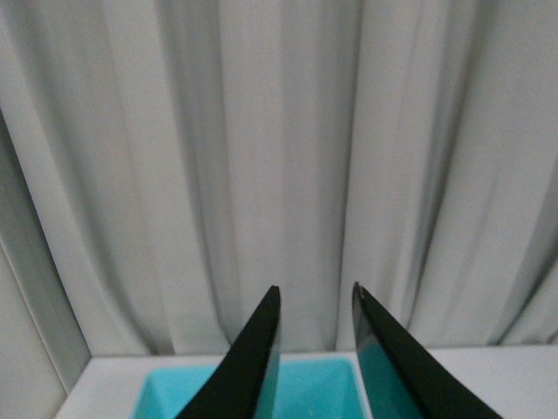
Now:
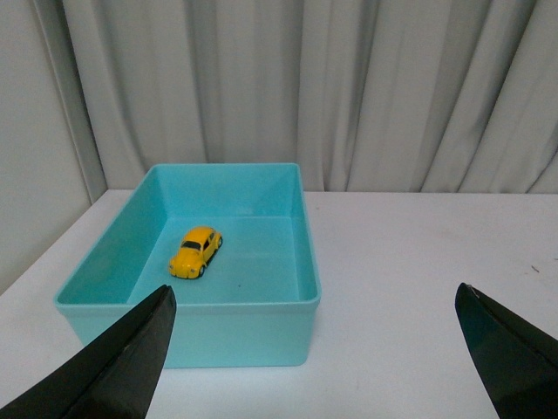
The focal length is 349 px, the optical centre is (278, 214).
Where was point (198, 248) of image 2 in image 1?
out of view
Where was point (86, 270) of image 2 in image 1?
out of view
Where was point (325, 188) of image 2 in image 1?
hidden
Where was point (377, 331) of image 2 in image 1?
out of view
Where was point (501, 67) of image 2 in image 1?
out of view
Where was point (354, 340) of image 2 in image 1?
out of view
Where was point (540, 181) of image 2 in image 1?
out of view
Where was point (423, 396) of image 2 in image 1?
out of view
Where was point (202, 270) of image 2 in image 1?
out of view
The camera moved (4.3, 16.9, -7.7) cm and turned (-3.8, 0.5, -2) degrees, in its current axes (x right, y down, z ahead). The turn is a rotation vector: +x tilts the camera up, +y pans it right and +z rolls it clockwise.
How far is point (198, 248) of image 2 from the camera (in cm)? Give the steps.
Same point in image 1: out of view, so can't triangulate
Depth by eye ≈ 46.5 cm
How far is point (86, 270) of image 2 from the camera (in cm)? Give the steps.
Same point in image 1: out of view, so can't triangulate
Depth by eye ≈ 34.9 cm
